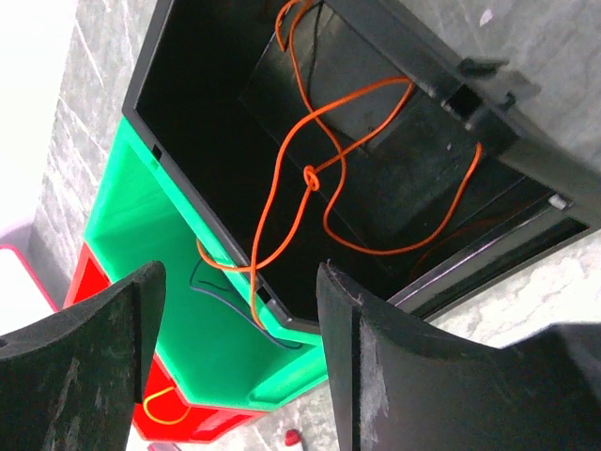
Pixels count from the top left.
teleop check: sideways distance from claw to the black bin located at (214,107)?
Left 2.0 centimeters.
How far ahead of the fingertips, along the approach axis, is the black bin?
A: 12.7 centimeters
B: 53.3 centimeters
C: 26.0 centimeters
D: 109.4 centimeters
A
